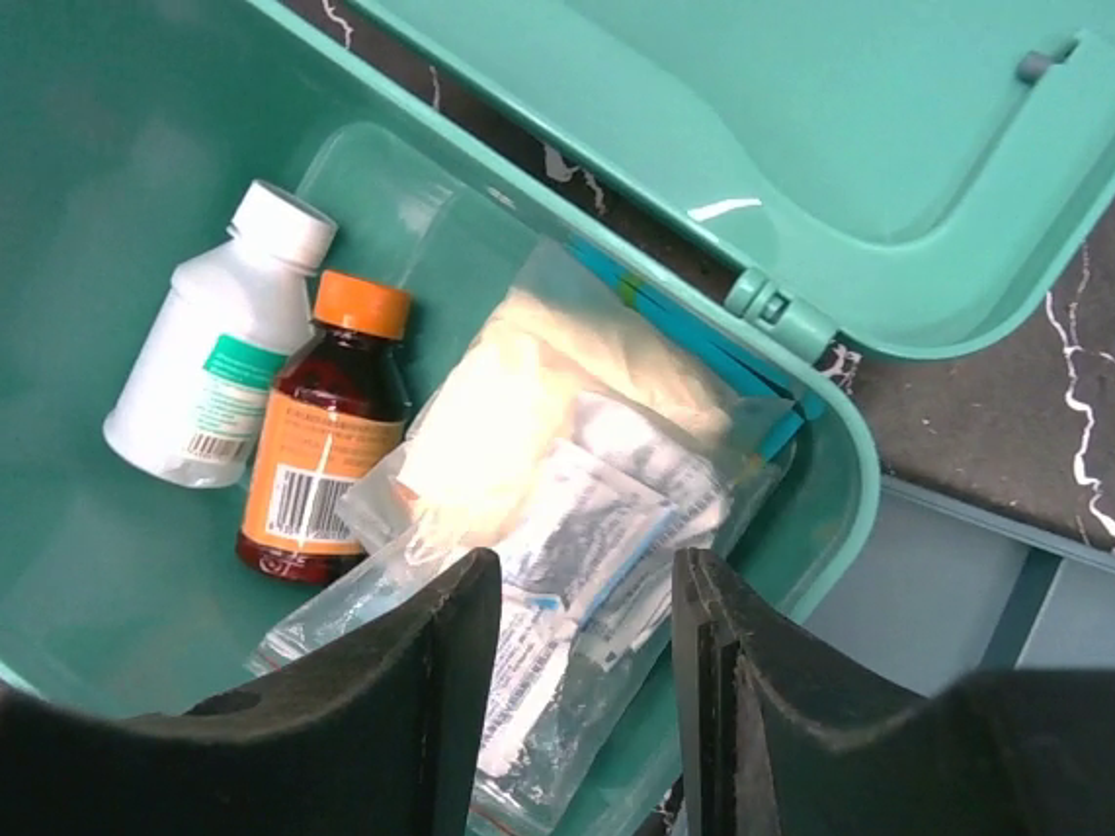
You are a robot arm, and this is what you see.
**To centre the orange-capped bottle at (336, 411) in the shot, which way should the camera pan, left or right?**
left

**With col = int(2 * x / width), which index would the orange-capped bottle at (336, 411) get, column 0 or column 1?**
column 0

